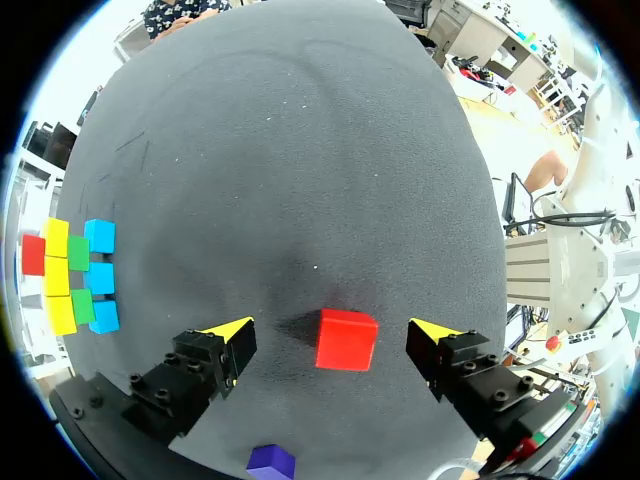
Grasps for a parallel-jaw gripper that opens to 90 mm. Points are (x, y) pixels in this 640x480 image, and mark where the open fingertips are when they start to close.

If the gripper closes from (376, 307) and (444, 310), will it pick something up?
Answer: No

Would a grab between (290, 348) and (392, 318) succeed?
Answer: Yes

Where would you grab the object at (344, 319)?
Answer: [[300, 328], [381, 337]]

